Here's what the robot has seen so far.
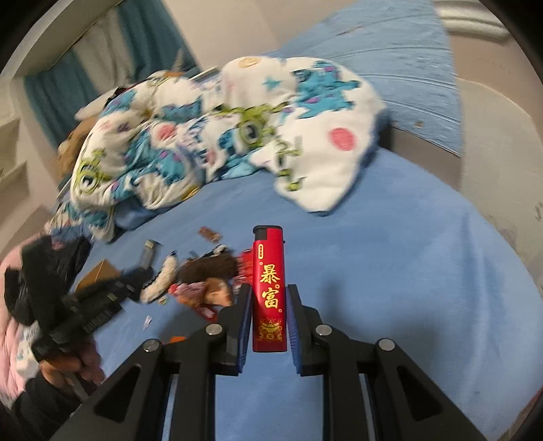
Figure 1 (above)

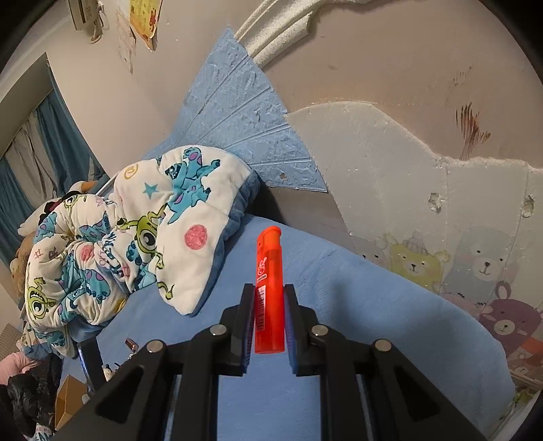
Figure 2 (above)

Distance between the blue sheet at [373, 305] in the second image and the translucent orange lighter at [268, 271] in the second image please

Approximately 14 centimeters.

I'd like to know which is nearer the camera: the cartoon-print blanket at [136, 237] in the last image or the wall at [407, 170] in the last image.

That would be the wall.

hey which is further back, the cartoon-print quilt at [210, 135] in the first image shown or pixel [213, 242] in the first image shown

Looks like the cartoon-print quilt at [210, 135] in the first image shown.

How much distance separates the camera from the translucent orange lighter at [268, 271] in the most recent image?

About 12 centimeters.

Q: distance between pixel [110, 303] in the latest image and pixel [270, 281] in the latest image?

78 centimeters

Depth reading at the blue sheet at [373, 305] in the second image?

About 19 centimeters from the camera.

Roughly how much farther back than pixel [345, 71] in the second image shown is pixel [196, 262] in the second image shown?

19 centimeters behind.

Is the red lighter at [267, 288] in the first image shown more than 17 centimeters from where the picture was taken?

No

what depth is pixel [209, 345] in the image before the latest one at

Depth: 7 centimeters.

